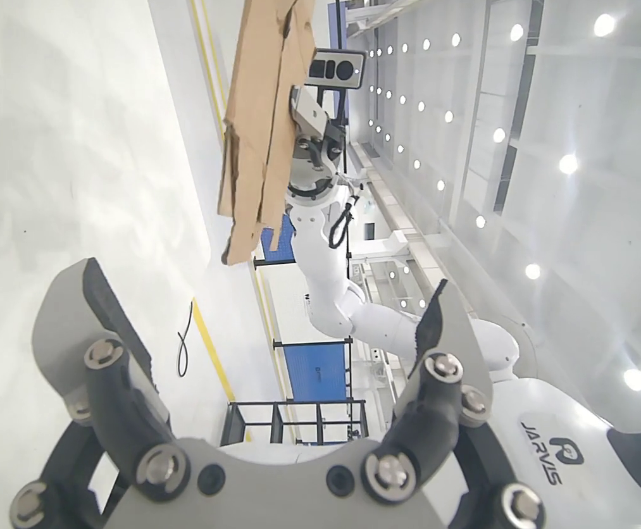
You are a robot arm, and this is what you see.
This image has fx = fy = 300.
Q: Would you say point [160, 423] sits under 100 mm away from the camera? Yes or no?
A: Yes
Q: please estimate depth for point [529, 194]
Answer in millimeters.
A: Around 4588 mm
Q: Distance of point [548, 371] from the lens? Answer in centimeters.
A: Around 442.1 cm
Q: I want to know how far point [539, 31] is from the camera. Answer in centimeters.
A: Around 403.7 cm
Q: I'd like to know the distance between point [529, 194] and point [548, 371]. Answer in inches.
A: Around 97.6 in
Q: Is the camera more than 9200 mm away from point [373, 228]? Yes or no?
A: No
